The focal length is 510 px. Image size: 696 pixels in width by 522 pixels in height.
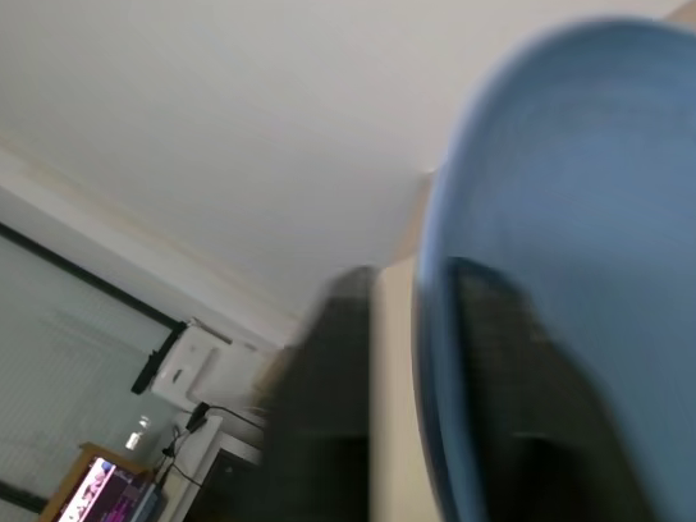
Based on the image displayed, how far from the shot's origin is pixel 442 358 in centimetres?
7.4

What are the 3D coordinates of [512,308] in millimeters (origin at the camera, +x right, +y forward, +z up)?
(25, 75, -7)

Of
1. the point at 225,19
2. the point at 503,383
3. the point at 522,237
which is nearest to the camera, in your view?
the point at 503,383

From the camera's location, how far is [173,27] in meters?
0.814

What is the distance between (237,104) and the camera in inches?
34.93

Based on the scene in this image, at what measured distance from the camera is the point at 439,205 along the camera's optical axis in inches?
3.45

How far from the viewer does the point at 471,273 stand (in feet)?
0.269

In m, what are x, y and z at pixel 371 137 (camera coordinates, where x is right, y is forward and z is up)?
(0.041, 0.863, 0.213)

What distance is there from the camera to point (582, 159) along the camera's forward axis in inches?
5.00

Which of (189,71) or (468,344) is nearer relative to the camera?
(468,344)

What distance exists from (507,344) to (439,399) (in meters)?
0.012

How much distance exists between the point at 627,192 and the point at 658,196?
0.040ft

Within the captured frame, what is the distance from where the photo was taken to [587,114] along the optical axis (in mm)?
128

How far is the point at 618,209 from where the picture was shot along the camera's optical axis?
0.131 meters

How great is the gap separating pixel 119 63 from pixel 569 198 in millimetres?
968

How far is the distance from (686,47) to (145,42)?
89.6 cm

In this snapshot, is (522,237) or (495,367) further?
(522,237)

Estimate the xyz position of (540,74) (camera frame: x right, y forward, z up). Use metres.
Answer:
(0.046, 0.117, 0.044)

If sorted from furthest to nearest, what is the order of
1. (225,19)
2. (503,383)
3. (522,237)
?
(225,19)
(522,237)
(503,383)

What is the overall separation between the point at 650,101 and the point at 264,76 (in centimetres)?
77.0

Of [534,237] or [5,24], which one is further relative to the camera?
[5,24]

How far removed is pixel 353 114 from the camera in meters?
0.833

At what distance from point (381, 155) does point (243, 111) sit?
260 mm
